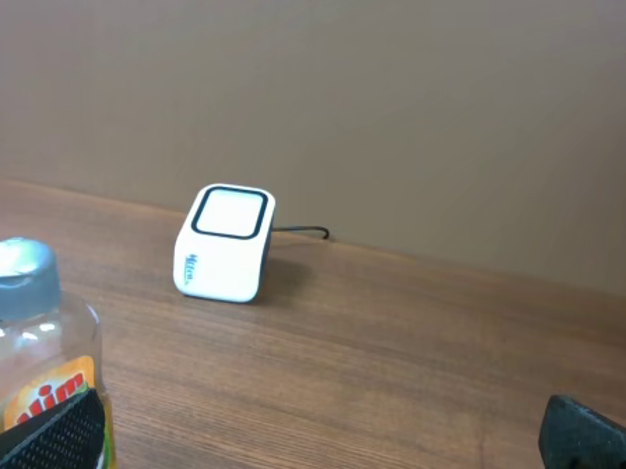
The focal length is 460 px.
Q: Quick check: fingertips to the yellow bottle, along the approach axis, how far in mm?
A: about 89 millimetres
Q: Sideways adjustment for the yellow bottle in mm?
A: 128 millimetres left
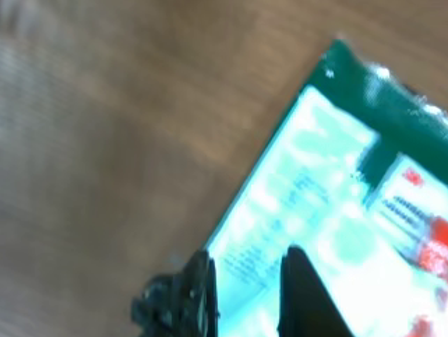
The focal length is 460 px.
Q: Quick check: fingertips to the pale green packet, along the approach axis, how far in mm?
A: about 166 millimetres
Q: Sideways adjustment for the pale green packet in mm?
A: 70 millimetres right
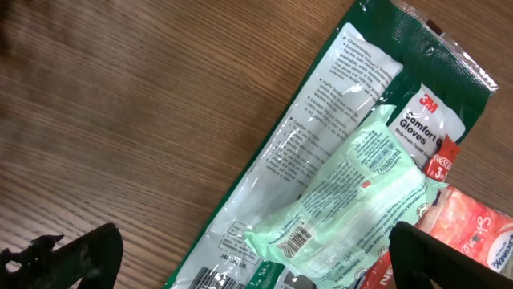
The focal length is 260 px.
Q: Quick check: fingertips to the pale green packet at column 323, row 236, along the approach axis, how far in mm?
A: about 51 millimetres
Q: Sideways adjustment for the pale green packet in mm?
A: 42 millimetres right
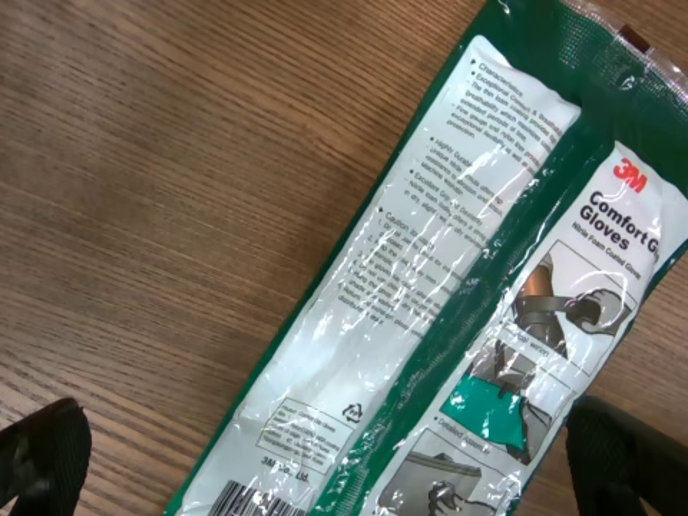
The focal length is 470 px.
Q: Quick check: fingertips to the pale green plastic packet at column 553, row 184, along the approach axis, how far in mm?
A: about 111 millimetres
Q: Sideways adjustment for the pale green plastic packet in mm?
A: 90 millimetres right
